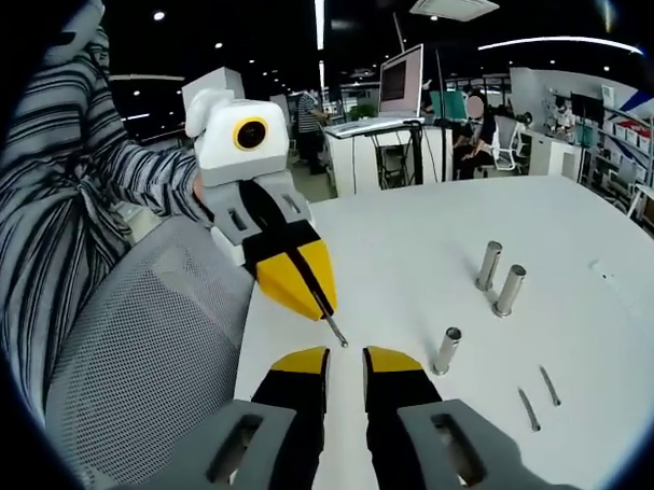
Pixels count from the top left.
<question>Give me the difference in range between the point at x=450, y=135 and the point at x=262, y=316, the first being farther. [cm]</question>
<answer>approximately 145.1 centimetres</answer>
<question>How far into the scene is the point at x=477, y=289, counting from the camera? [cm]</question>
<answer>approximately 24.5 centimetres</answer>
<question>Now determine: the point at x=210, y=360 or the point at x=309, y=185, which is farther from the camera?</question>
<answer>the point at x=309, y=185</answer>
<question>What depth does the camera see the point at x=253, y=142 at? [cm]</question>
<answer>approximately 15.0 centimetres</answer>
<question>Guess how far the point at x=375, y=303 is from the lens. [cm]</question>
<answer>approximately 26.8 centimetres</answer>
<question>How much distance lies between the point at x=253, y=142 and the point at x=262, y=316, point to point? [cm]</question>
<answer>approximately 21.7 centimetres</answer>
<question>I'm wondering how far the point at x=309, y=185 is from the point at x=375, y=303. [cm]</question>
<answer>approximately 295.2 centimetres</answer>
